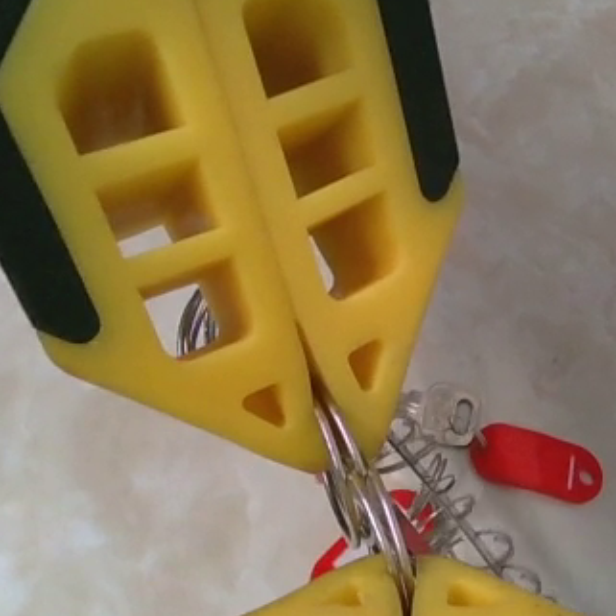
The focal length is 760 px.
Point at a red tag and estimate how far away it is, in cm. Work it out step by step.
Pixel: (515, 457)
Endpoints: (470, 445), (602, 480)
Size in the image = √((602 − 470)² + (480 − 445)²) = 137 px
True size ≈ 4.9 cm
Distance = focal length × true size ÷ size in the image = 760 × 4.9 ÷ 137 = 27.2 cm
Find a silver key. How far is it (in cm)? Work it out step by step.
Pixel: (448, 415)
Endpoints: (421, 406), (478, 425)
Size in the image = √((478 − 421)² + (425 − 406)²) = 60 px
True size ≈ 2.2 cm
Distance = focal length × true size ÷ size in the image = 760 × 2.2 ÷ 60 = 27.9 cm
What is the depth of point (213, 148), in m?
0.076
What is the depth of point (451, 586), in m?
0.082
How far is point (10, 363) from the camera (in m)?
0.273
